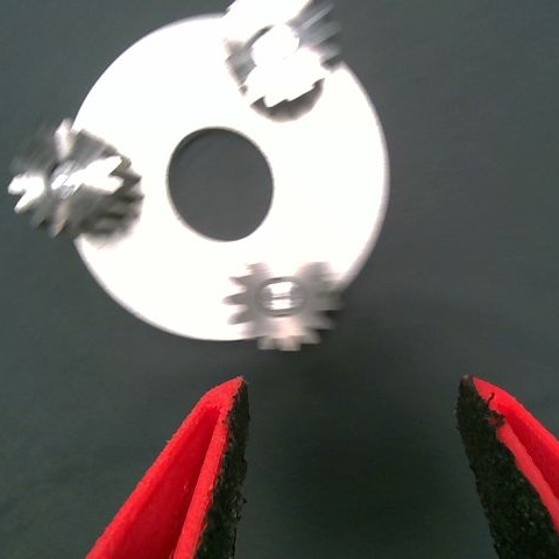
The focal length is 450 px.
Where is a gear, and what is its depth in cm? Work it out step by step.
Location: (76, 186)
Opposite edges: (47, 225), (107, 144)
Size in pixels = √((107 - 47)² + (225 - 144)²) = 101 px
True size ≈ 3.8 cm
Depth = focal length · true size / size in pixels = 450 · 3.8 / 101 = 16.9 cm
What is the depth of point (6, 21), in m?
0.181
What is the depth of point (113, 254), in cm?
18.9
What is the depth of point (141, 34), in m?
0.180
